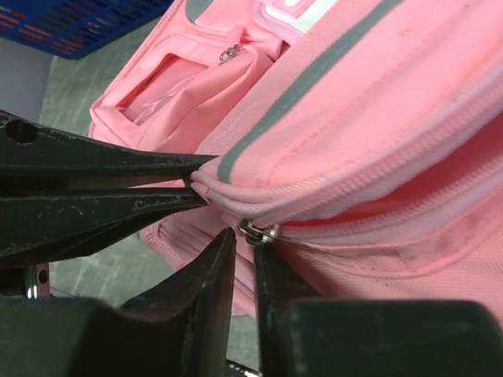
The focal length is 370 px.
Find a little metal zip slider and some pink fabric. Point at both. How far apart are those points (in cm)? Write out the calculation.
Little metal zip slider: at (258, 237), depth ≈ 12.5 cm
Pink fabric: at (401, 179), depth ≈ 9.9 cm
Offset across the image ≈ 4.3 cm
Depth offset = 12.5 - 9.9 = 2.6 cm
Straight-line distance = sqrt(offset across the image^2 + depth offset^2) = sqrt(4.3^2 + 2.6^2) = 5.0 cm
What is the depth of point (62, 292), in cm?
48.7
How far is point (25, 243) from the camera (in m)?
0.11
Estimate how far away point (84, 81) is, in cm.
53.8
